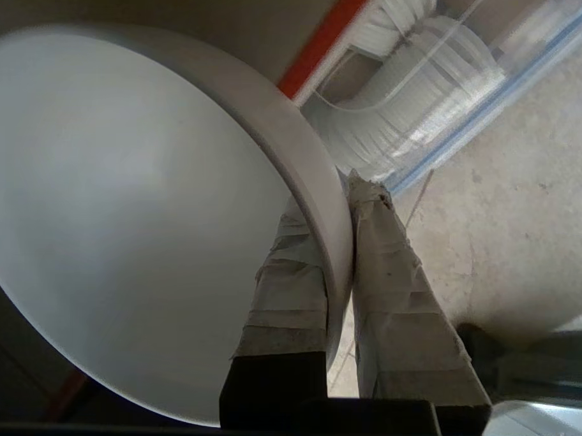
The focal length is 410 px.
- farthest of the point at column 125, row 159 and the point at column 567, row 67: The point at column 567, row 67
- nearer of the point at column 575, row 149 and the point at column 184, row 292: The point at column 184, row 292
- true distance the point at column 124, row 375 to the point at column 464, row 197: 58 centimeters
